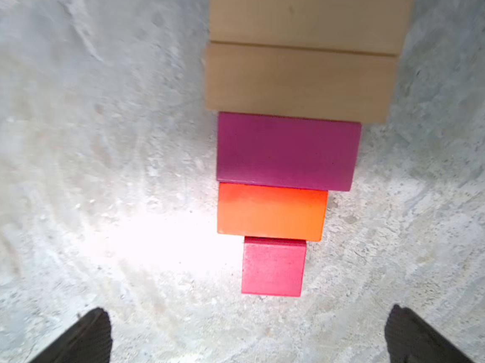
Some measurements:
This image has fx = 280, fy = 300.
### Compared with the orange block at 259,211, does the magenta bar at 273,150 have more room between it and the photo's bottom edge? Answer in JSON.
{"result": "yes"}

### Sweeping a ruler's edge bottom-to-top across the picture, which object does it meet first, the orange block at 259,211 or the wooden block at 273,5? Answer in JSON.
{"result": "the orange block"}

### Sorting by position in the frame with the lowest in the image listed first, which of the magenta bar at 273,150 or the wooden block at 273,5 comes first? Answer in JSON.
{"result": "the magenta bar"}

